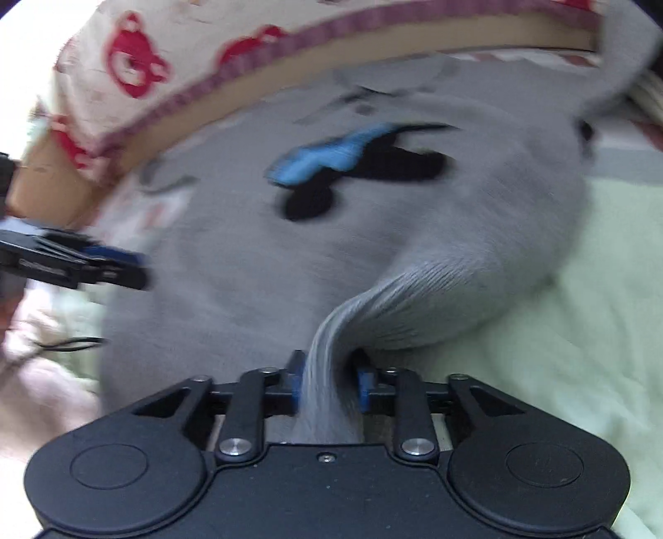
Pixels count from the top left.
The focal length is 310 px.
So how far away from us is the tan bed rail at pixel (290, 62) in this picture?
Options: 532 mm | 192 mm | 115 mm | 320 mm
532 mm
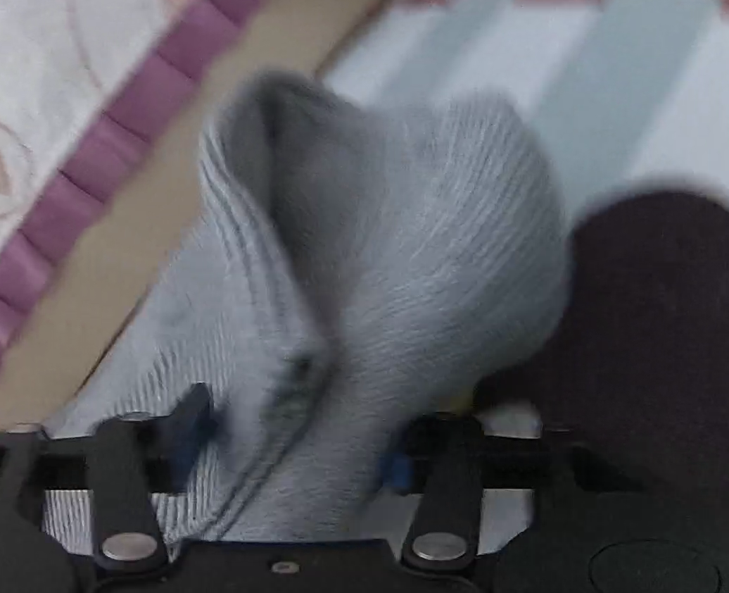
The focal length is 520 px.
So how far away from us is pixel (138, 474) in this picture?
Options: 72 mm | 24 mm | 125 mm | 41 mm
72 mm
